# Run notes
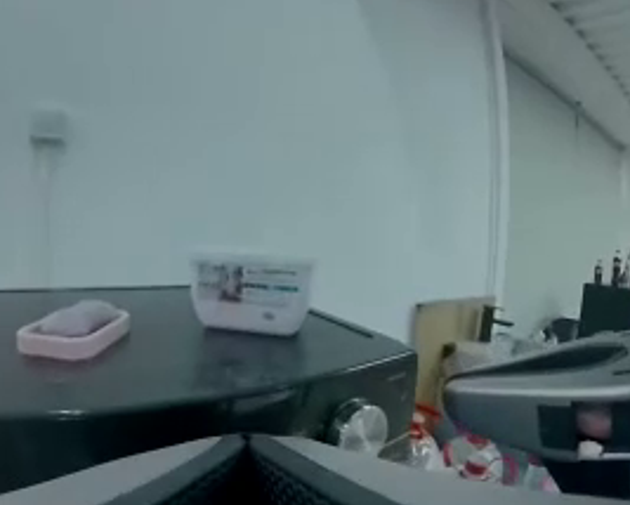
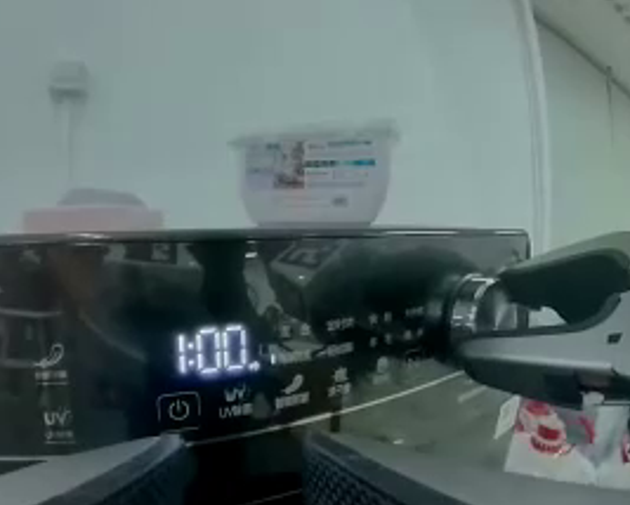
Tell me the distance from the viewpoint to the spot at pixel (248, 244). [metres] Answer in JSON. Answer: {"estimate_m": 0.15}
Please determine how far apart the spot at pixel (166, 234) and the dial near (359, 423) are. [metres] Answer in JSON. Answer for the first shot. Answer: {"estimate_m": 0.82}
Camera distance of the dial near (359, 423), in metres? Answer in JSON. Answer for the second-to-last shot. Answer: {"estimate_m": 0.31}
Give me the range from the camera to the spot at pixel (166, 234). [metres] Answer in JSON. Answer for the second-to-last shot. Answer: {"estimate_m": 0.95}
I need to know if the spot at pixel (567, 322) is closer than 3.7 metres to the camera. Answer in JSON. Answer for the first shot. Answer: {"estimate": true}
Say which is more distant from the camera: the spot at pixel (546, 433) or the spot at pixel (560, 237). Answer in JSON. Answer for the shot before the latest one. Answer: {"estimate": "spot at pixel (560, 237)"}
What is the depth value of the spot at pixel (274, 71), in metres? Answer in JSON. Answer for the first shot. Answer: {"estimate_m": 1.10}
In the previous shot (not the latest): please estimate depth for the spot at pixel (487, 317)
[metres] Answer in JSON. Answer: {"estimate_m": 1.72}
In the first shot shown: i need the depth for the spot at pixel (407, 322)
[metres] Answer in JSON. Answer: {"estimate_m": 1.52}
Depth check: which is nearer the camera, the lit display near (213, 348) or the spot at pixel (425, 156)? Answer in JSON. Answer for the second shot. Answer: {"estimate": "lit display near (213, 348)"}
